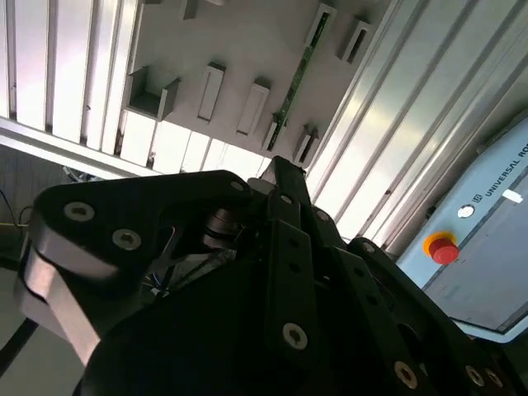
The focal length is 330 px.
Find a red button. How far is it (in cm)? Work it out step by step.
Location: (442, 249)
Edge pixels: (432, 258), (454, 244)
Size in pixels = √((454 - 432)² + (258 - 244)²) = 26 px
True size ≈ 2.7 cm
Depth = focal length · true size / size in pixels = 330 · 2.7 / 26 = 34.3 cm
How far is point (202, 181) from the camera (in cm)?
10.9
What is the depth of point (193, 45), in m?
0.310
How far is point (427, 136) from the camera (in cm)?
35.3
